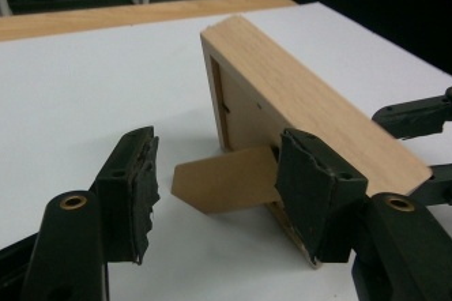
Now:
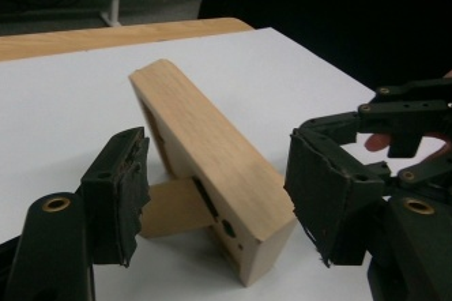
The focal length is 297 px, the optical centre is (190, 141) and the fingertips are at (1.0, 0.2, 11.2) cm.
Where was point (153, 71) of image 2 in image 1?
[227, 27]
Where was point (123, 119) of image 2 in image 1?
[173, 91]
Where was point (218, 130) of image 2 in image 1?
[311, 87]
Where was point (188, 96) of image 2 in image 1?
[270, 52]
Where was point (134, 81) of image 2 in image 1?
[205, 38]
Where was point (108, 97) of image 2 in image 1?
[156, 70]
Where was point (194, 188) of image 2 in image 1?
[267, 157]
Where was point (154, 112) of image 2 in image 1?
[230, 71]
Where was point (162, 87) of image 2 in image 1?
[240, 44]
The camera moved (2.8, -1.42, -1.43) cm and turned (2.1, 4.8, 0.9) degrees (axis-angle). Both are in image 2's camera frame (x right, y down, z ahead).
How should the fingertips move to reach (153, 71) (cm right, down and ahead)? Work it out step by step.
In image 1: (227, 27)
Lens distortion: small
With the camera's turn undone = (227, 27) rotated by (-2.1, -4.8, -0.9) degrees = (200, 40)
Parallax in x = 200 − 153 = 47 px
Pixels from centre = 200 − 190 = 10 px
Depth = (focal length × move right − pixels from centre × move ahead) ÷ parallax = (297 × 2.8 − 10 × (-1.43)) ÷ 47 = (831.6 − (-14.3)) ÷ 47 = 845.9 ÷ 47 = 18.0 cm
Right of the camera = (x − centre x) × depth ÷ focal length = (153 − 190) × 18.0 ÷ 297 = -2.2 cm
Down from the camera = (y − centre y) × depth ÷ focal length = (71 − 141) × 18.0 ÷ 297 = -4.2 cm
From the fingertips = (right, down, depth) − fingertips = (-2.2, -4.2, 18.0) − (1.0, 0.2, 11.2) = (-3.2, -4.4, 6.8) cm
If I closed now, would that point be between the fingertips? no
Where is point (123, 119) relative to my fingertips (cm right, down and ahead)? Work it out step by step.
In image 1: (173, 91)
Lens distortion: small
With the camera's turn undone = (173, 91) rotated by (-2.1, -4.8, -0.9) degrees = (147, 102)
Parallax in x = 147 − 123 = 24 px
Pixels from centre = 147 − 190 = -43 px
Depth = (focal length × move right − pixels from centre × move ahead) ÷ parallax = (297 × 2.8 − (-43) × (-1.43)) ÷ 24 = (831.6 − 61.49) ÷ 24 = 770.11 ÷ 24 = 32.1 cm
Right of the camera = (x − centre x) × depth ÷ focal length = (123 − 190) × 32.1 ÷ 297 = -7.2 cm
Down from the camera = (y − centre y) × depth ÷ focal length = (119 − 141) × 32.1 ÷ 297 = -2.4 cm
From the fingertips = (right, down, depth) − fingertips = (-7.2, -2.4, 32.1) − (1.0, 0.2, 11.2) = (-8.2, -2.6, 20.9) cm
If I closed now, would that point be between the fingertips? no
